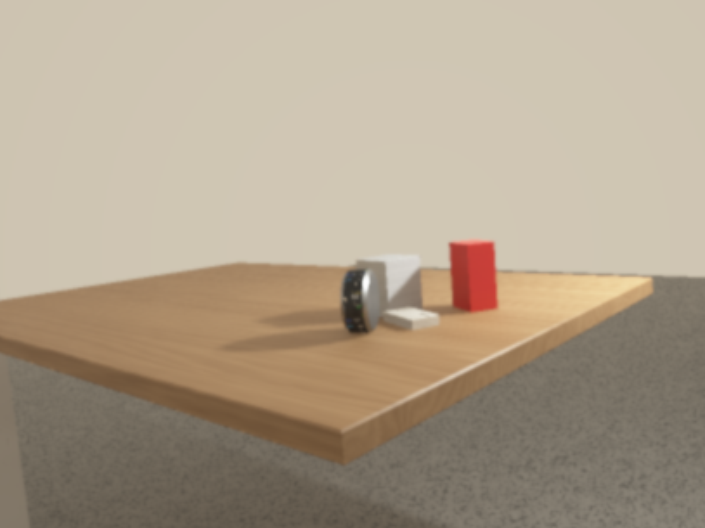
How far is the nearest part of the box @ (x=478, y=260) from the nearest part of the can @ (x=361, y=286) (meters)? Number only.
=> 0.136
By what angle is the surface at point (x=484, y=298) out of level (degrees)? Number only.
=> 90
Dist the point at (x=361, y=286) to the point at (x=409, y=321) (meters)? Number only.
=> 0.088
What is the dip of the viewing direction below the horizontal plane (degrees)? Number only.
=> 7
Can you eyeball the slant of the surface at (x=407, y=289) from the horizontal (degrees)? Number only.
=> 90
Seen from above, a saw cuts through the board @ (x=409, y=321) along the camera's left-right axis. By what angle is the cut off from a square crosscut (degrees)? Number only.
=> 25
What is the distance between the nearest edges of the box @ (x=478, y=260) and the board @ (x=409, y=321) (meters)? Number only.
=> 0.074
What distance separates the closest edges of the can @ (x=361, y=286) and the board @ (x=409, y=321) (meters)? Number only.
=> 0.021
